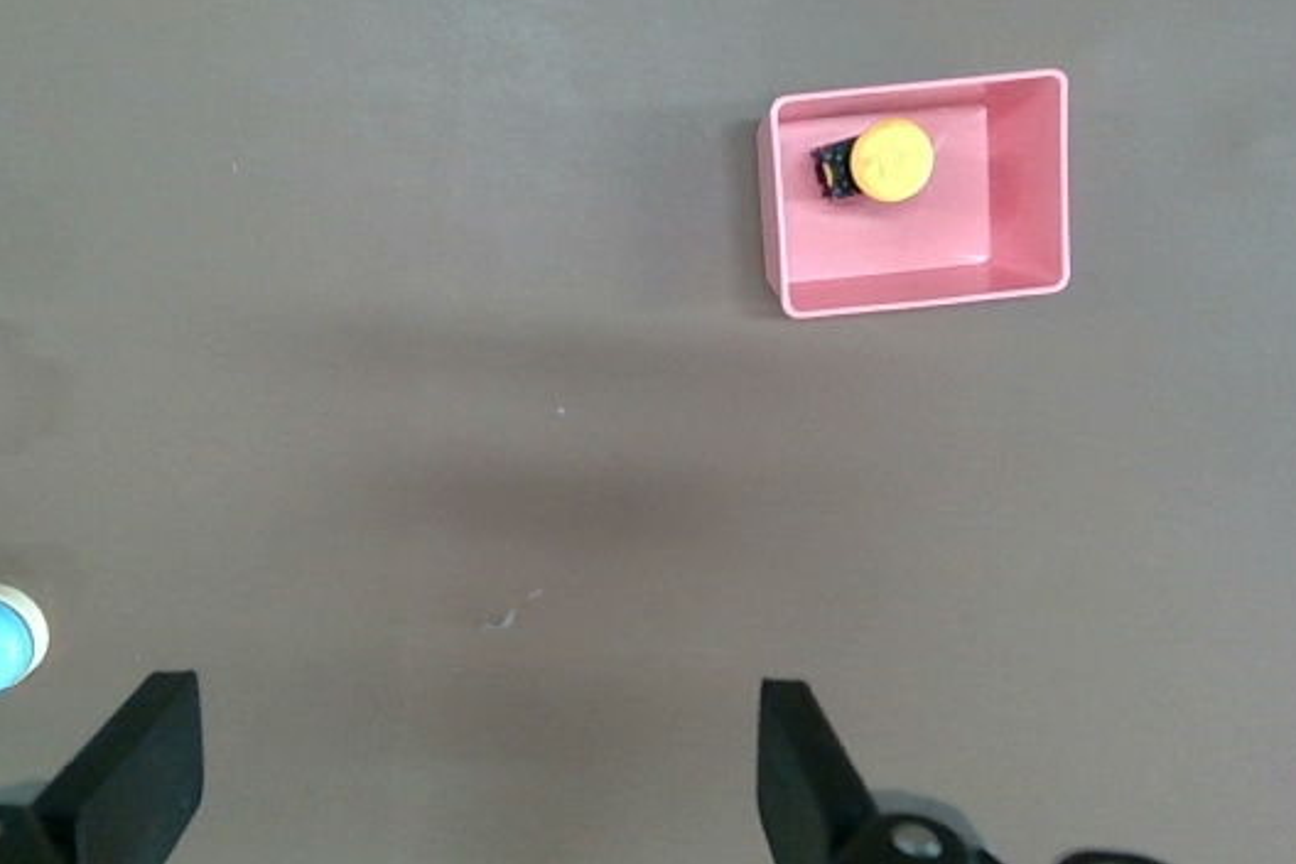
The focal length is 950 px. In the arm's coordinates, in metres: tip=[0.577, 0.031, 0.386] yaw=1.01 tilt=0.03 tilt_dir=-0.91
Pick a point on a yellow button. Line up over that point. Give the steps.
Yellow button: pixel (892, 155)
Going straight down, the gripper lands at: (533, 362)
Offset right in the image ≈ 0.173 m
Offset up in the image ≈ 0.110 m
Image right, in the arm's axes = (cos(yaw), sin(yaw)) = (cos(1.01), sin(1.01)) = (0.532, 0.847)
Image up, in the arm's axes = (-sin(yaw), cos(yaw)) = (-0.847, 0.532)
Move = offset right × image right + offset up × image up = 0.173 × (0.532, 0.847) + 0.110 × (-0.847, 0.532) = (-0.001, 0.205) m
Goal = tip + move = (0.577, 0.031) + (-0.001, 0.205) = (0.576, 0.236) m
Length of the move = √((-0.001)² + 0.205²) = 0.205 m
Lined up before moving (within 0.02 m)? 0.205 ≥ 0.02, so no
